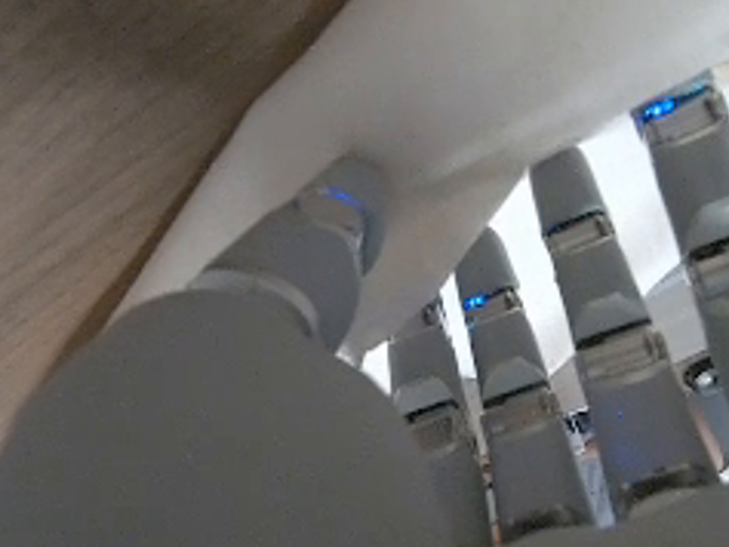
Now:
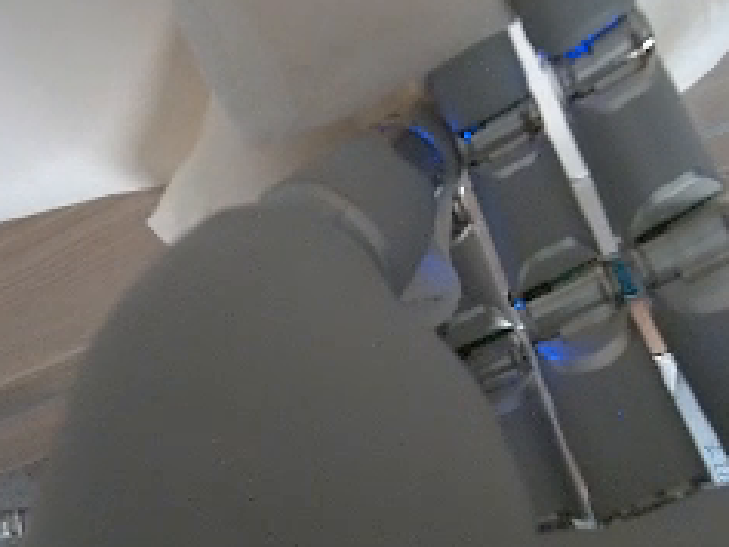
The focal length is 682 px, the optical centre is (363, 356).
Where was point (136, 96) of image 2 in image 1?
hidden
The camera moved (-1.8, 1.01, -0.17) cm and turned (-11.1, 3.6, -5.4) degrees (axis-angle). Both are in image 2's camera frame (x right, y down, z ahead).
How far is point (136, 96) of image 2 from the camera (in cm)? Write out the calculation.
Match in image 1: hidden, so can't triangulate
Depth: about 16.7 cm
